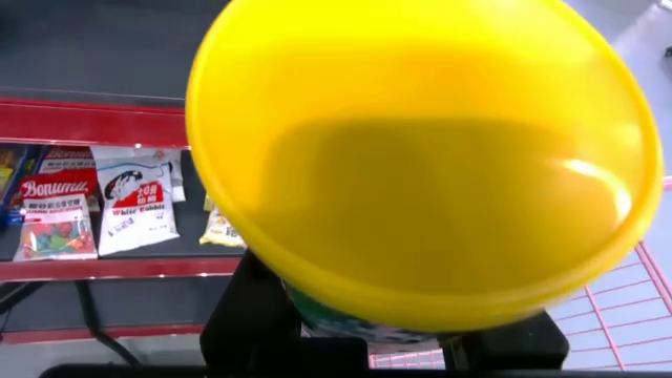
camera to the surface at (x=180, y=193) distance pls
In mm, please.
=> 685 mm
camera to the surface at (x=40, y=314) distance pls
In mm, please.
=> 920 mm
camera to the surface at (x=124, y=195) distance pls
In mm, please.
=> 647 mm
camera to the surface at (x=176, y=173) distance pls
In mm, please.
=> 705 mm
